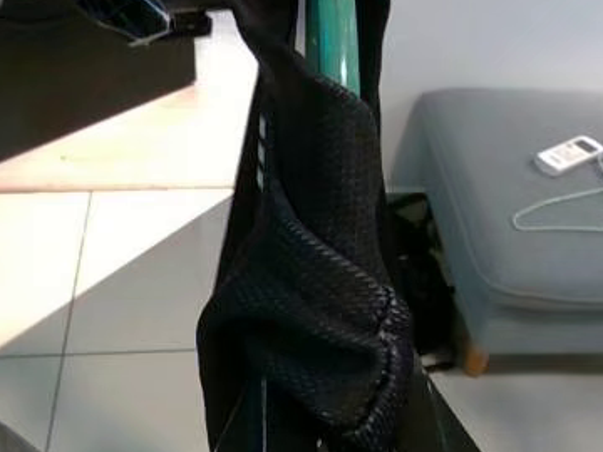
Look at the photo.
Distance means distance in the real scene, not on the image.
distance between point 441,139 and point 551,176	0.181 m
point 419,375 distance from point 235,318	0.023 m
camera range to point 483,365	1.065 m
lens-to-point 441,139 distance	1.082 m
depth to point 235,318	0.083 m
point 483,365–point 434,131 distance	0.381 m
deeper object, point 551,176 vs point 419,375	point 551,176
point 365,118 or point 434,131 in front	point 365,118
